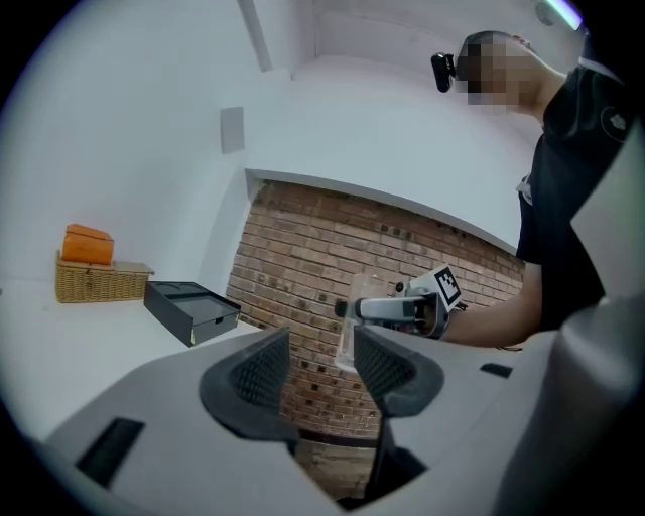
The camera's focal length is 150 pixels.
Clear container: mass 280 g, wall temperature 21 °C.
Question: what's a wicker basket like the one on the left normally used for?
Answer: Storing or carrying things

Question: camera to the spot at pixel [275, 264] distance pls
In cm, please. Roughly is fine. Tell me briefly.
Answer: The spot at pixel [275, 264] is at a depth of 72cm.

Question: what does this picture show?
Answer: A wide-angle gripper camera view of a person in a dark top reaching out with a marker-tagged device near a clear container, with a basket and a dark box off to the left.

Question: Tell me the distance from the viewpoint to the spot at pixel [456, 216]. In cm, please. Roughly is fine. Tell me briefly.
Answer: The camera sees the spot at pixel [456, 216] at a depth of 56cm.

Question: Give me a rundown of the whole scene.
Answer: A fisheye view looks past two dark gripper jaws toward a brick-patterned surface and white walls. On the right, a person in a dark short-sleeved top with a device strapped to their head has an arm extended, with a gripper-like device bearing a black and white marker at the hand, near a clear container. On the left are a wicker basket with an orange item on top and a dark open box.

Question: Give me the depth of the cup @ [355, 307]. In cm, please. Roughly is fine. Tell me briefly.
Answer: The depth of the cup @ [355, 307] is 17cm.

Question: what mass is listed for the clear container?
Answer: The clear container's mass is listed as 280 g.

